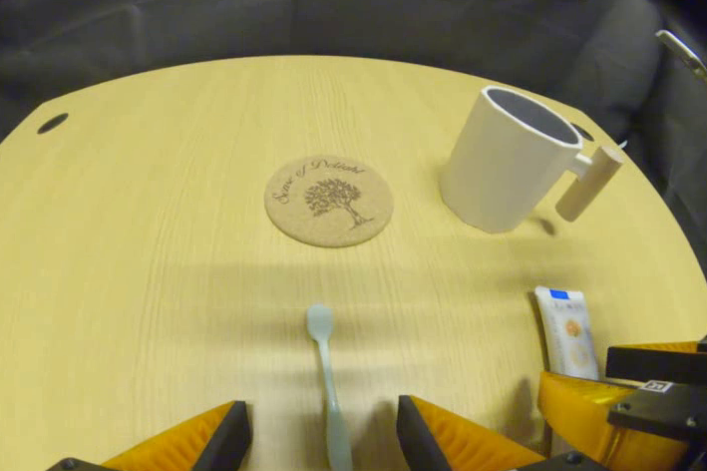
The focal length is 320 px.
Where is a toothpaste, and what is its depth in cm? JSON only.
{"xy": [564, 311], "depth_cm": 17.6}
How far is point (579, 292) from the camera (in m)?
0.19
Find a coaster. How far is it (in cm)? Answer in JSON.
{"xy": [329, 200], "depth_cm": 23.2}
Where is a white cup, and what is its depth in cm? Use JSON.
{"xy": [520, 145], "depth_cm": 15.4}
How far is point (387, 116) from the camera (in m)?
0.31
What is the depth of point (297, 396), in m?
0.16
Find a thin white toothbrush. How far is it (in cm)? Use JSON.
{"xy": [320, 331], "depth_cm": 18.0}
